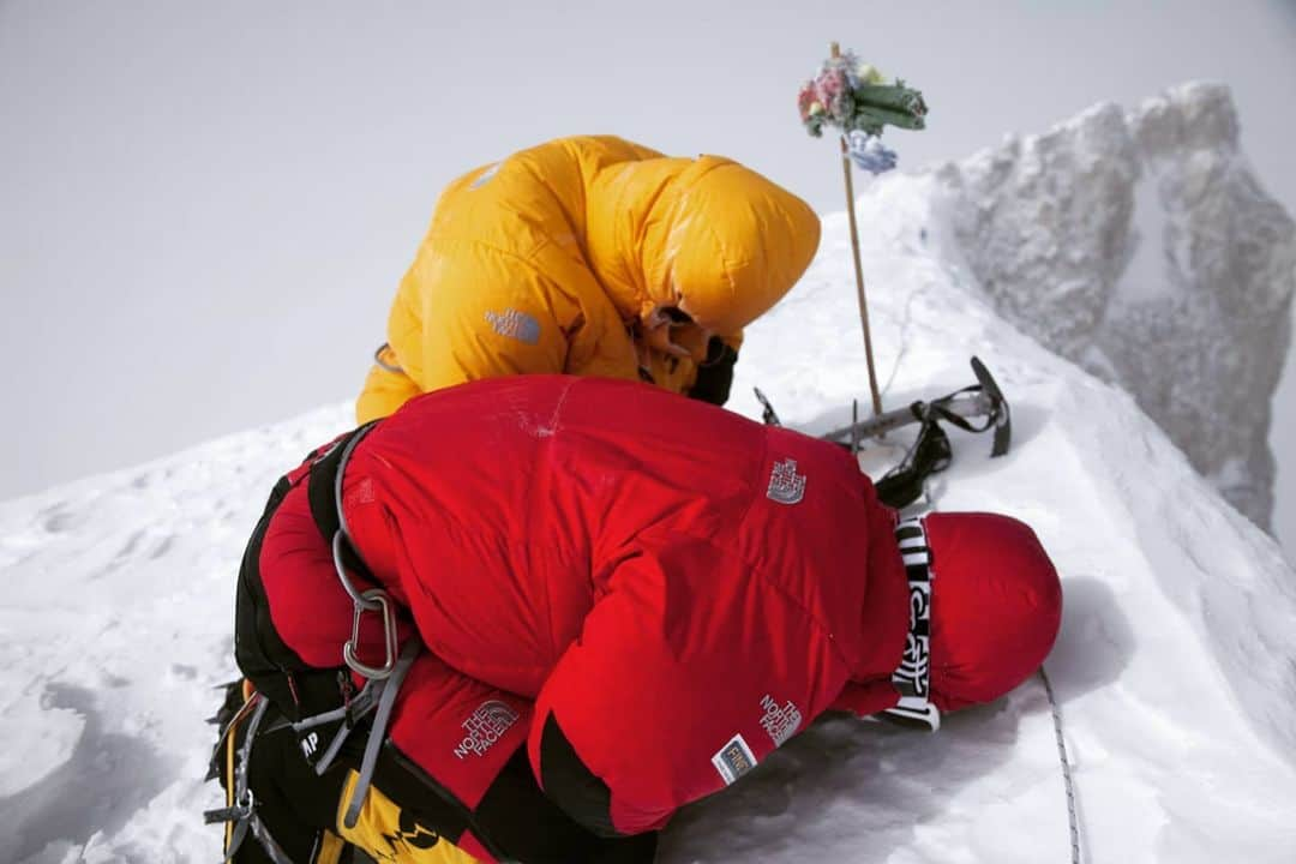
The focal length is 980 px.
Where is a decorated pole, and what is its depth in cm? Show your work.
Position in the image: (859, 144)
Edge pixels: (852, 53), (875, 413)
Span in pixels = sqrt((875 - 852)**2 + (413 - 53)**2) = 361 px
Real span ~ 80.7 cm
Distance from the camera = focal length * real span / span in pixels = 980 * 80.7 / 361 = 219.1 cm
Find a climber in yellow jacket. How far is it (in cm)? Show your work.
Position in the image: (589, 273)
Edge pixels: (388, 319), (815, 226)
Span in pixels = sqrt((815 - 388)**2 + (319 - 226)**2) = 437 px
Real span ~ 84.4 cm
Distance from the camera = focal length * real span / span in pixels = 980 * 84.4 / 437 = 189.3 cm
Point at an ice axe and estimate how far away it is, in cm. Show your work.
Position in the image: (929, 436)
Edge pixels: (766, 423), (1009, 414)
Span in pixels = sqrt((1009 - 766)**2 + (423 - 414)**2) = 243 px
Real span ~ 53.6 cm
Distance from the camera = focal length * real span / span in pixels = 980 * 53.6 / 243 = 216.2 cm
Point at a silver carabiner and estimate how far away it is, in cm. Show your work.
Position in the image: (388, 635)
Edge pixels: (370, 678), (376, 588)
Span in pixels = sqrt((376 - 370)**2 + (678 - 588)**2) = 90 px
Real span ~ 12.3 cm
Distance from the camera = focal length * real span / span in pixels = 980 * 12.3 / 90 = 133.9 cm
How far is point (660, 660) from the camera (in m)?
1.16
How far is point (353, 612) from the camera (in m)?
1.34
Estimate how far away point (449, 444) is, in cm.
131.7
